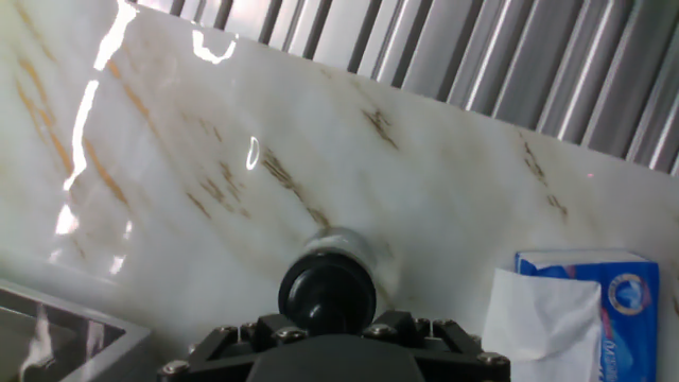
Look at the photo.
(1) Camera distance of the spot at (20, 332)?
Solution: 34.6 cm.
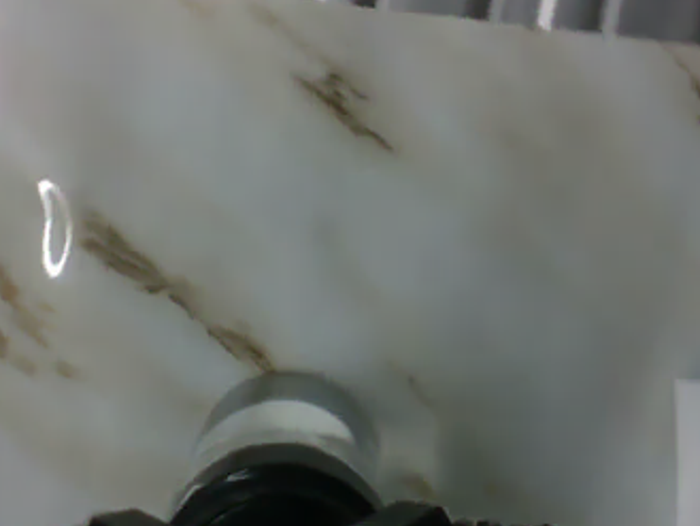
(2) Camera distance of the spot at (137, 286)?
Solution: 35.2 cm.
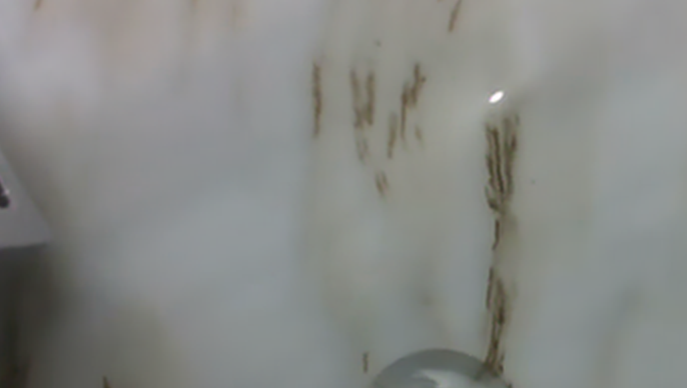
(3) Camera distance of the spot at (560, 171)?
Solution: 34.6 cm.
